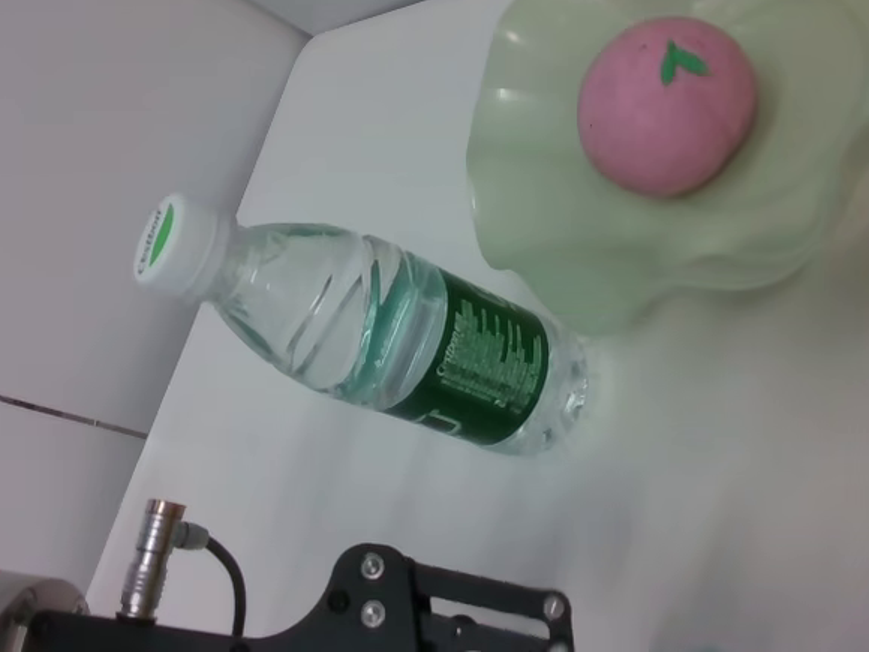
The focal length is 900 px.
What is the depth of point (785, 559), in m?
0.285
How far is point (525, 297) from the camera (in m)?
0.423
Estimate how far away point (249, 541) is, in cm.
53.1
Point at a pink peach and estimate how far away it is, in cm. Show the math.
Location: (665, 104)
Edges: (610, 178), (722, 30)
Span in the image = sqrt((722 - 610)^2 + (178 - 30)^2) = 186 px
Physical span ≈ 6.6 cm
Depth = focal length * physical span / span in the image = 900 * 6.6 / 186 = 31.9 cm
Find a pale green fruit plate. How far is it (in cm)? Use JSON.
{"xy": [577, 248], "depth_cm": 35.8}
